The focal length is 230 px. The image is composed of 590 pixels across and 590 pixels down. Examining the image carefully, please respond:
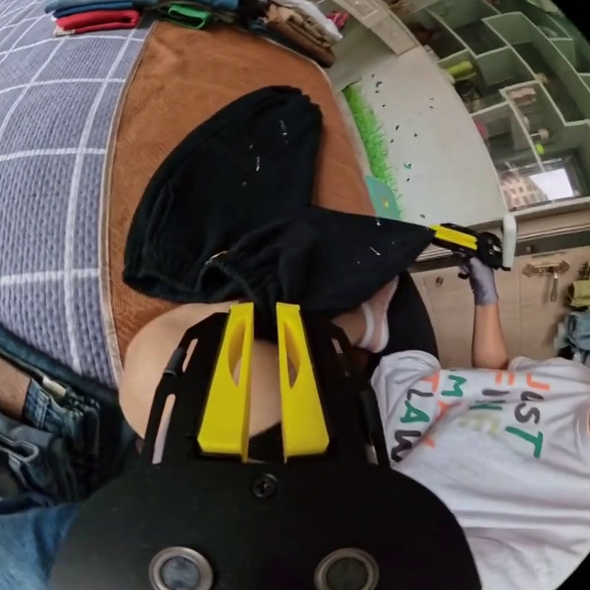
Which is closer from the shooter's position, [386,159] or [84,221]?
[84,221]

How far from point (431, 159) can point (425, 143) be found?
0.143 meters

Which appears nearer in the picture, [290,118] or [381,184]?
[290,118]

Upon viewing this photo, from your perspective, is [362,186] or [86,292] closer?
[86,292]

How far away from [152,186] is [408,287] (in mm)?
706

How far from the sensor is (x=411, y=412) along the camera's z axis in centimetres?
39.4

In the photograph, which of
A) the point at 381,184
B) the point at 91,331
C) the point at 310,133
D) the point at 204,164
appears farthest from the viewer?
the point at 381,184

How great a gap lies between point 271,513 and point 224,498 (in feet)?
0.038

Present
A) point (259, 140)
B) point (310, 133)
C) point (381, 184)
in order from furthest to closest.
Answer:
point (381, 184)
point (310, 133)
point (259, 140)

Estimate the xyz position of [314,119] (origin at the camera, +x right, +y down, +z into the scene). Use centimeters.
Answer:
(7.6, -54.8, 61.3)

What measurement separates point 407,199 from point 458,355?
1162mm

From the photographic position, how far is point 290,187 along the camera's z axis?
20.13 inches

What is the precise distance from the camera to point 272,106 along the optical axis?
1.693 feet

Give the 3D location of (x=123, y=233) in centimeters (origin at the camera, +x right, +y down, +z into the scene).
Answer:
(-26.2, -9.9, 29.0)

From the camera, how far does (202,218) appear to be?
14.25 inches

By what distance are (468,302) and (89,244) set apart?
1669 mm

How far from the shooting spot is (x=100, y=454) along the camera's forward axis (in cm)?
18.5

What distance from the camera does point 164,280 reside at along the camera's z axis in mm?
298

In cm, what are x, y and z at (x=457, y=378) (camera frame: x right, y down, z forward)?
(34.3, 16.6, 40.3)

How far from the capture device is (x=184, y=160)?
1.159ft

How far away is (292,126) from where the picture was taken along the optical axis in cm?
55.2

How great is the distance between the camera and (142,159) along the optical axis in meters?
0.318

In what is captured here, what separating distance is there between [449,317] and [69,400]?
1.705 metres
